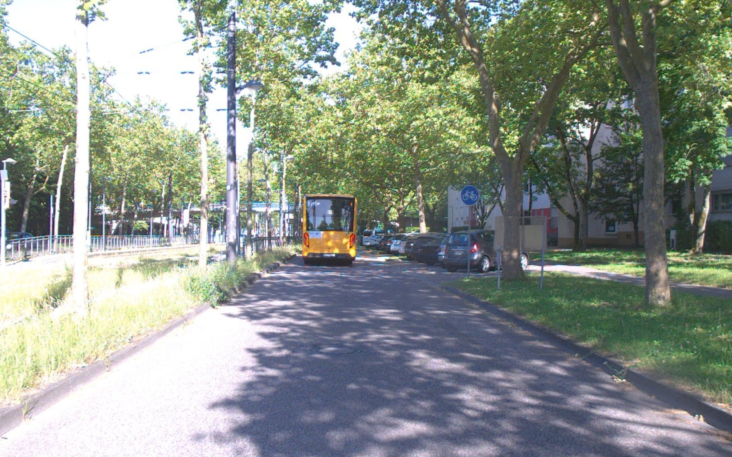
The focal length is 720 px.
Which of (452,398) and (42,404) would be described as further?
(452,398)

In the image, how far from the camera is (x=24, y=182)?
7684 cm

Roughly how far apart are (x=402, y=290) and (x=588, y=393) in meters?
11.7

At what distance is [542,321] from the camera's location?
1125 cm

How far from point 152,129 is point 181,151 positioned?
1304 centimetres

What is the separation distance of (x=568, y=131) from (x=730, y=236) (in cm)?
1368

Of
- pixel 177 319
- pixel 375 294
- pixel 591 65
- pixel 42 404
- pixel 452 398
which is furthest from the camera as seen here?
pixel 591 65

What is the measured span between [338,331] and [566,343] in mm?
3398

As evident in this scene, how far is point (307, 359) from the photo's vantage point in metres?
8.52

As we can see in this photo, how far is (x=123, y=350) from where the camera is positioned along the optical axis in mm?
8315

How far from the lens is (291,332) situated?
10824mm

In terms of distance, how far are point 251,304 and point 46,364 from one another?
7748 millimetres

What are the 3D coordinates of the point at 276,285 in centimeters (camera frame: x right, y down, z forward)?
(-247, 151, 1975)

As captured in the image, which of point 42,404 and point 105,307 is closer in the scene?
point 42,404

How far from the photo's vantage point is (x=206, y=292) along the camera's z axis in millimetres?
14058

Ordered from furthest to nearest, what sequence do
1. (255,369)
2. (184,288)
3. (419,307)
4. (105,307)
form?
(419,307) → (184,288) → (105,307) → (255,369)

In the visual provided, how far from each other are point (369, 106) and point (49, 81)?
62.5 feet

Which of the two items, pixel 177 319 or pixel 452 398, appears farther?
pixel 177 319

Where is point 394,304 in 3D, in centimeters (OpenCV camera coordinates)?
(60, 152, 1516)

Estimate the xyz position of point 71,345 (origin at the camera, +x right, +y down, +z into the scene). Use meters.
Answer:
(-3.14, 1.19, 7.59)

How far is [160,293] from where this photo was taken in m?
12.1

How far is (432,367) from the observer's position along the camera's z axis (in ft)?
26.4

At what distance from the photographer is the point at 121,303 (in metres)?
10.0
